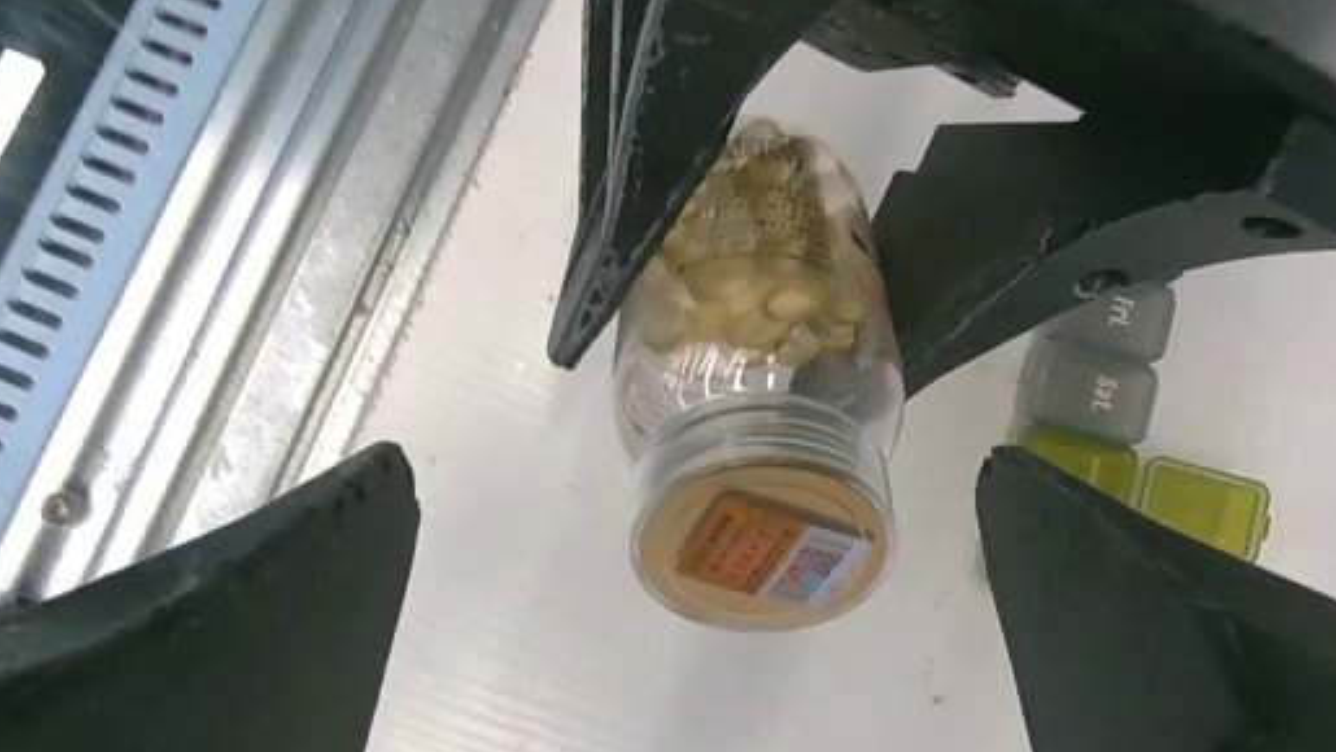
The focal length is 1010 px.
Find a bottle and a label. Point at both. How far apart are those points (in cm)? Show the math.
Bottle: pixel (753, 356), depth ≈ 15.6 cm
Label: pixel (748, 548), depth ≈ 15.2 cm
Offset across the image ≈ 2.9 cm
Depth offset = 15.6 − 15.2 = 0.4 cm
Total distance = √(offset across the image² + depth offset²) = √(2.9² + 0.4²) = 2.9 cm
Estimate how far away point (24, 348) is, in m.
0.325
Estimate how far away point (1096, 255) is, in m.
0.159
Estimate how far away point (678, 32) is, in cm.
13.4
